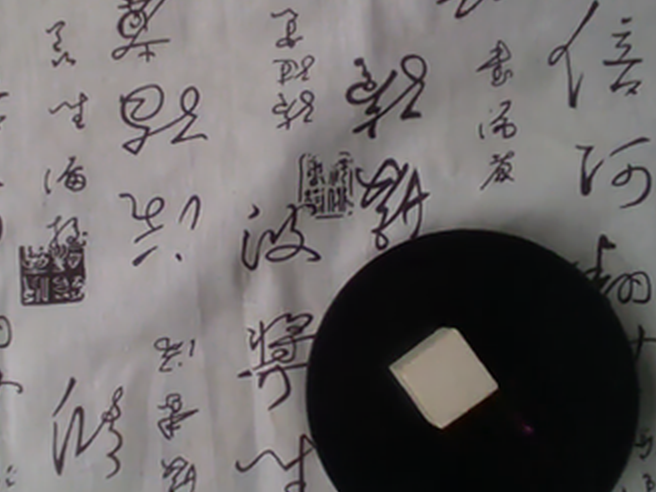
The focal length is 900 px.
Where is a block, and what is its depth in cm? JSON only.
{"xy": [447, 383], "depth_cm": 38.1}
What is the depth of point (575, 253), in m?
0.427
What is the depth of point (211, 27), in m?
0.429
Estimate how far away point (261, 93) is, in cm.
42.8
